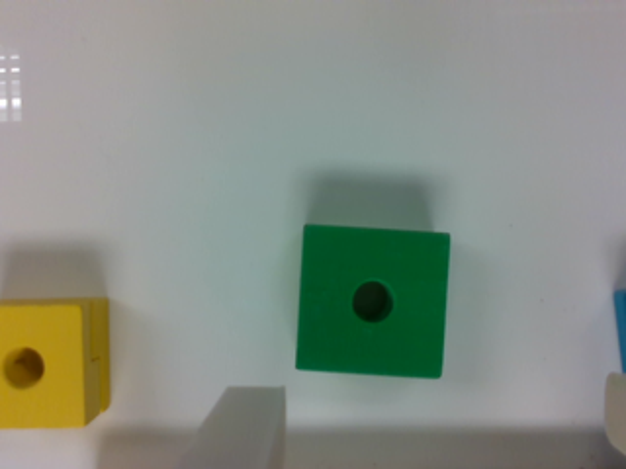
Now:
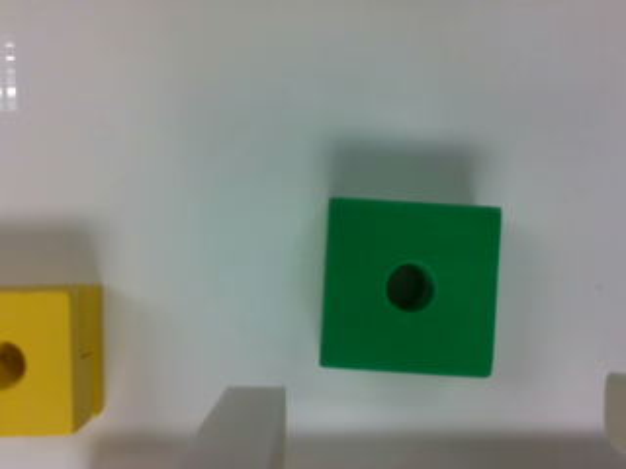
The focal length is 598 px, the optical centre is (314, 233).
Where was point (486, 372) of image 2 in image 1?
[437, 374]
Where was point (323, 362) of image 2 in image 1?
[298, 365]
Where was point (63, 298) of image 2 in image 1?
[76, 310]
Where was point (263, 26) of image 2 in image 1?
[249, 74]
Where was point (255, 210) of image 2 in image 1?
[241, 233]
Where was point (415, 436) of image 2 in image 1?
[381, 430]
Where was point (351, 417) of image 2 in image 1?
[324, 413]
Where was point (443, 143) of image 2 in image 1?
[404, 175]
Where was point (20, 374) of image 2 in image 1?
[39, 375]
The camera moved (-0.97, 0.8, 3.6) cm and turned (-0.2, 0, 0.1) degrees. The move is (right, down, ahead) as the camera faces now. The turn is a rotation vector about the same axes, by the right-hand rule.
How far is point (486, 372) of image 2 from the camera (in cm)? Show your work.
Match in image 1: (437, 374)
Lens distortion: small
With the camera's turn undone = (437, 374) rotated by (0.2, 0, -0.1) degrees = (437, 372)
Shift in x = 437 − 486 = -49 px
Pixels from centre = 437 − 314 = 123 px
Depth = (focal length × move right − pixels from centre × move ahead) / shift = (598 × (-0.97) − 123 × 3.6) / (-49) = (-580.06 − 442.8) / (-49) = -1022.86 / (-49) = 20.9 cm
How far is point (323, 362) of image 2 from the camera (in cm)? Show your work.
Match in image 1: (298, 365)
Lens distortion: small
With the camera's turn undone = (298, 365) rotated by (0.2, 0, -0.1) degrees = (298, 363)
Shift in x = 298 − 323 = -25 px
Pixels from centre = 298 − 314 = -16 px
Depth = (focal length × move right − pixels from centre × move ahead) / shift = (598 × (-0.97) − (-16) × 3.6) / (-25) = (-580.06 − (-57.6)) / (-25) = -522.46 / (-25) = 20.9 cm
